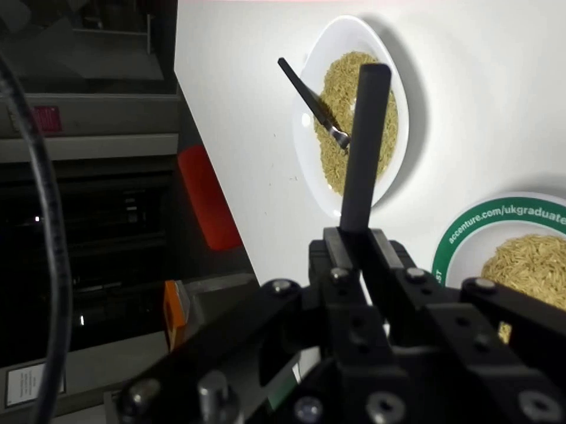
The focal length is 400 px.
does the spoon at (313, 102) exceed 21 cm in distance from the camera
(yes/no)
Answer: Yes
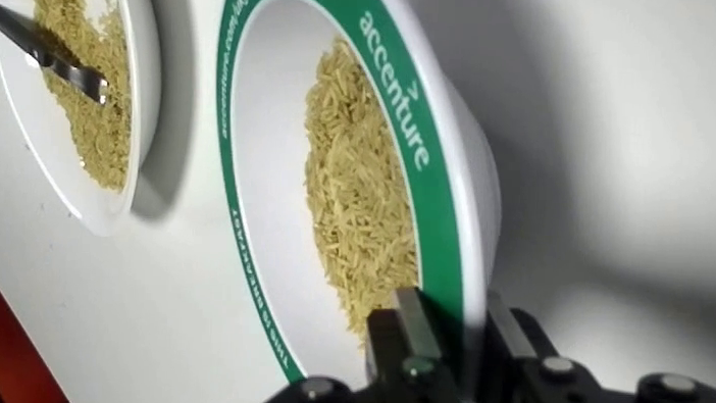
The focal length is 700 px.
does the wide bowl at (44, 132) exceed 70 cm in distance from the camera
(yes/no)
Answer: No
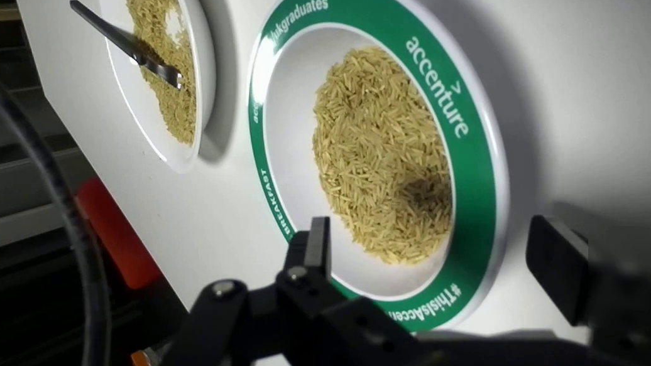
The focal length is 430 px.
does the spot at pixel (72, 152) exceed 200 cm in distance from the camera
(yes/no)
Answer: Yes
